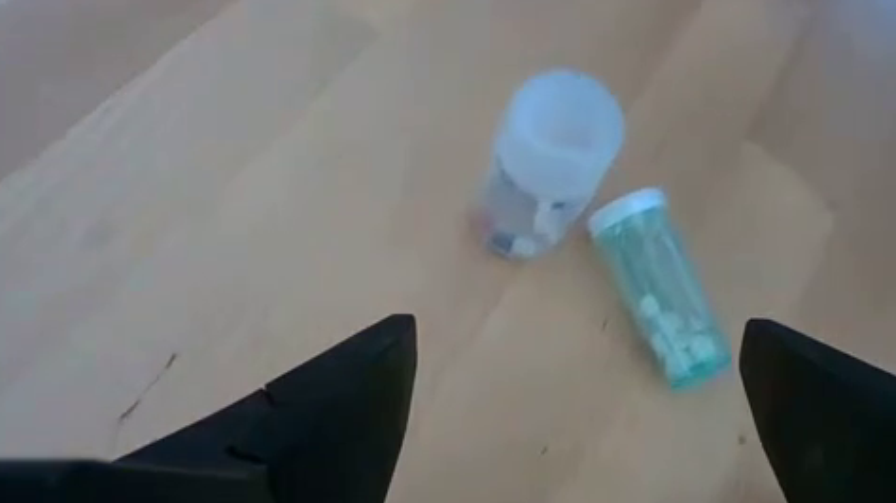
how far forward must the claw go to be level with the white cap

About 2.4 inches along the axis.

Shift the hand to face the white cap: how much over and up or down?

0.1 inches left and 0.8 inches up should do it.

